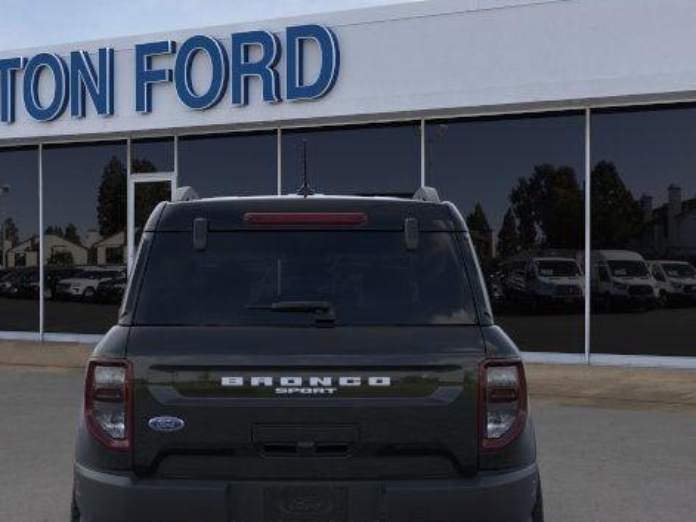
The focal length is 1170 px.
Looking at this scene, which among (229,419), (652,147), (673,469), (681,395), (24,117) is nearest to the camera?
(229,419)

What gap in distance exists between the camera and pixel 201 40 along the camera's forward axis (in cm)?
1790

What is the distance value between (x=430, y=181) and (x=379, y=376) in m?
13.0

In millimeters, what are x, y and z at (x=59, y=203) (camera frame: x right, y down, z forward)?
(-5041, -1009, 20249)

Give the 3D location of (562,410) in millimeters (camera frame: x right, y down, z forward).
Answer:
(2081, 1452, 11381)

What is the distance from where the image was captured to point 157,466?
4235mm

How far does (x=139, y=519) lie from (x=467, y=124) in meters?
13.3

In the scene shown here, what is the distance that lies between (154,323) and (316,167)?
44.3 ft

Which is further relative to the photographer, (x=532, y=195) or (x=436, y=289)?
(x=532, y=195)

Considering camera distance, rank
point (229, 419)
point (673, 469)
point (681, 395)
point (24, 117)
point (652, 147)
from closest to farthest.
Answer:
point (229, 419)
point (673, 469)
point (681, 395)
point (652, 147)
point (24, 117)

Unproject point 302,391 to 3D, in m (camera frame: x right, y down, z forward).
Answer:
(-0.17, 0.47, 4.24)

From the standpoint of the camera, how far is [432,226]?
471 centimetres

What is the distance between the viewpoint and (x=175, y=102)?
18.3 meters

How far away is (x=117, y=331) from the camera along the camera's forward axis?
446cm

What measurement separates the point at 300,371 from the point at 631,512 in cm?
334

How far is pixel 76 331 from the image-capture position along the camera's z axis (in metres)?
19.9

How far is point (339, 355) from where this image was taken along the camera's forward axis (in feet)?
14.0

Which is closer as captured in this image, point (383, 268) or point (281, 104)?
point (383, 268)

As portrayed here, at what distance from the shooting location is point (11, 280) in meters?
20.7

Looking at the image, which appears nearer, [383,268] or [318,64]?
[383,268]

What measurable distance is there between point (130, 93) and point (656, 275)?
8.70 meters

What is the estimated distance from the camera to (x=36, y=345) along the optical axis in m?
19.4

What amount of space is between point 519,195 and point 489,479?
1248cm
